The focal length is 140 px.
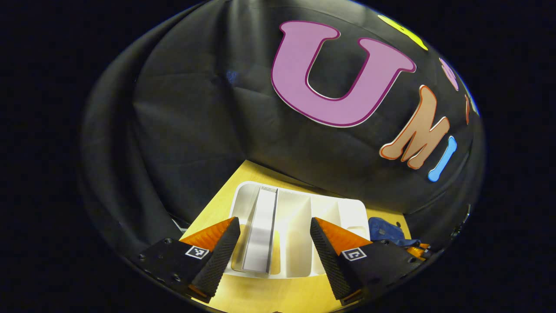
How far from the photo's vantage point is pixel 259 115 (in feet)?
1.24

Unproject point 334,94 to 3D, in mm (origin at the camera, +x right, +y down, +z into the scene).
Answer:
(134, -170, 277)

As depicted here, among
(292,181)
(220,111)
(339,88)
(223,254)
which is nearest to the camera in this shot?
(223,254)

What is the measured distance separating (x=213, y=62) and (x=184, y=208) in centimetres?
63.3

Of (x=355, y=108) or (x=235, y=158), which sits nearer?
(x=355, y=108)

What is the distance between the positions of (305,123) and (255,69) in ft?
0.70

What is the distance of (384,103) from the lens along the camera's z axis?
0.24 meters

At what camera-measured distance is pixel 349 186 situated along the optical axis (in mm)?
477

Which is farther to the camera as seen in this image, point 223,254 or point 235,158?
point 235,158

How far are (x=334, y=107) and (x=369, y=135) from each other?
0.449 feet

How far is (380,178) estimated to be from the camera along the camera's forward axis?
16.20 inches

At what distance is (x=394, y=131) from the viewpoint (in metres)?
0.28

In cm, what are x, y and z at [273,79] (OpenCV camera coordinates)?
(-1.0, -22.6, 30.1)

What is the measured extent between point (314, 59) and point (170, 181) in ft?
2.00

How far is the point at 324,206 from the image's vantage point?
0.34 meters

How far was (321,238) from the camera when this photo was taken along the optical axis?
10.0 cm

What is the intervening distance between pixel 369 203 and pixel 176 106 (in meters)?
0.86

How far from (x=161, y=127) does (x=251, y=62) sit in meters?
0.33

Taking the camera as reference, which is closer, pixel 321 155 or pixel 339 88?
pixel 339 88

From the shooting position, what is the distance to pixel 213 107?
0.35m

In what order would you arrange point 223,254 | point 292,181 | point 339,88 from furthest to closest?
1. point 292,181
2. point 339,88
3. point 223,254

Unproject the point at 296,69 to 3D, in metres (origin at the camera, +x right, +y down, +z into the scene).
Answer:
(0.045, -0.239, 0.265)

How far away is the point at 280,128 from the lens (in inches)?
15.40
